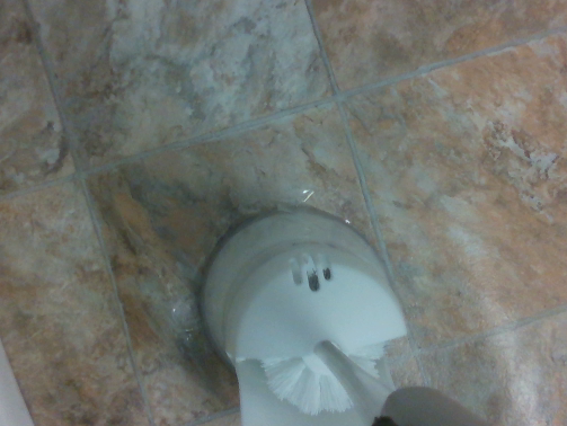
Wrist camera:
Please identify which of the surface at (0, 399) and the holder seen at (299, 286) is nearest the camera.
a. the holder seen at (299, 286) b. the surface at (0, 399)
a. the holder seen at (299, 286)
From the camera, how far is the surface at (83, 78)?
a. 50.1 centimeters b. 12.8 centimeters c. 25.3 centimeters
a. 50.1 centimeters
Does the surface at (304, 103) or the surface at (363, 313) sit farther from the camera?
a. the surface at (304, 103) b. the surface at (363, 313)
a. the surface at (304, 103)
Which has the larger distance to the camera, the surface at (335, 334) or the surface at (82, 139)?
a. the surface at (335, 334) b. the surface at (82, 139)
b. the surface at (82, 139)
Would you say the surface at (114, 416) sits under 30 centimeters away from the camera?
a. Yes b. No
b. No
